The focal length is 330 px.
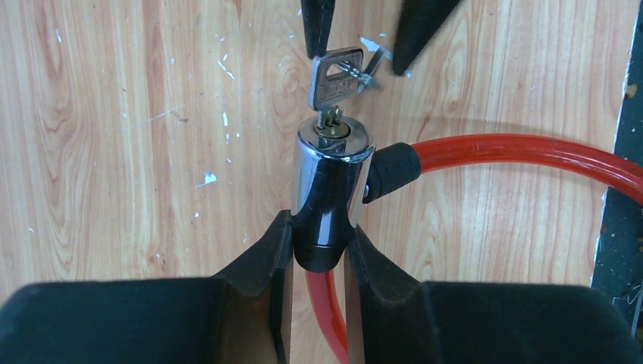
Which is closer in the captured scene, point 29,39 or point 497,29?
point 497,29

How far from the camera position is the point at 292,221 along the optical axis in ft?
0.39

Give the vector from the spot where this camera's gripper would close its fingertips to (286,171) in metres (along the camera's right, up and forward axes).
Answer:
(-0.025, 0.027, 0.055)

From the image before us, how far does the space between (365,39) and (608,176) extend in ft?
0.44

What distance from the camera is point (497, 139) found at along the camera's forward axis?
0.14m

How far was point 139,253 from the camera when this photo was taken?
25.0 cm

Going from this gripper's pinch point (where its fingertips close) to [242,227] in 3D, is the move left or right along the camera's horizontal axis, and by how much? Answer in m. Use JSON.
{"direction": "left", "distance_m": 0.056}

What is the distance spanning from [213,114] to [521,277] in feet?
0.68

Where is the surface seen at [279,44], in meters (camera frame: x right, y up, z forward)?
(-0.028, 0.083, 0.192)

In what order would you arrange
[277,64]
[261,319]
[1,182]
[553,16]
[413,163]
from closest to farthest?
[261,319] < [413,163] < [553,16] < [277,64] < [1,182]

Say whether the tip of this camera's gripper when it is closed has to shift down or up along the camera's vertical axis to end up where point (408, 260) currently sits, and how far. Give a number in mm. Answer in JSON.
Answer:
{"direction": "down", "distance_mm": 25}

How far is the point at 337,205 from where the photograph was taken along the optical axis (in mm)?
104

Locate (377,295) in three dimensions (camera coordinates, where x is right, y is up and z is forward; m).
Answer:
(0.010, -0.022, 0.066)

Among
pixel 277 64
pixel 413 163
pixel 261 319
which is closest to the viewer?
pixel 261 319

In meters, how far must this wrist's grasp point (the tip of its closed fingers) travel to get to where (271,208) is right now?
0.07

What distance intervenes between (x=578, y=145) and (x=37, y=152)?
36.9 cm

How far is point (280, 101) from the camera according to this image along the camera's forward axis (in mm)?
198

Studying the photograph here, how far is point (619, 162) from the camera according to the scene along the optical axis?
142 mm

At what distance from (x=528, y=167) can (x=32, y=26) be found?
35.2 cm

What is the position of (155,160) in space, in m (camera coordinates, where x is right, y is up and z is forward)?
(-0.123, 0.018, 0.232)

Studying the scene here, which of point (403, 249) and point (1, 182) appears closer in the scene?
point (403, 249)

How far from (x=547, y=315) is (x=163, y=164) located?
0.794 feet

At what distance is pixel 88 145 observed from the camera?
0.813 feet

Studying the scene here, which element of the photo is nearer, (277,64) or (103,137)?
(277,64)

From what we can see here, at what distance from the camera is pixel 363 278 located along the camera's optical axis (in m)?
0.08

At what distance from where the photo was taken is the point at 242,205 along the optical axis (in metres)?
0.22
